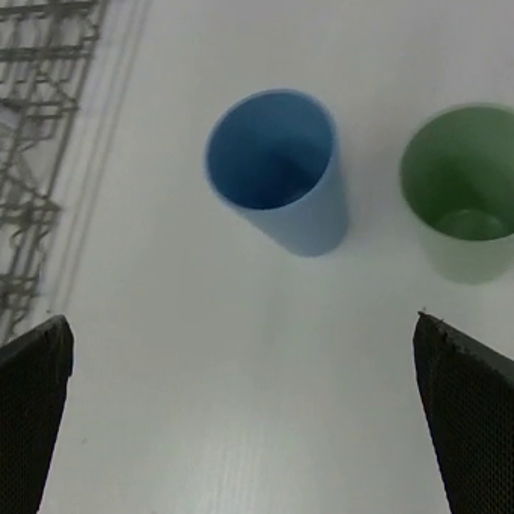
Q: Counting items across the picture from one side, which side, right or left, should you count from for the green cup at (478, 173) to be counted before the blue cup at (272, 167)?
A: right
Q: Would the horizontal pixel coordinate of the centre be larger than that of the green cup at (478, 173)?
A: no
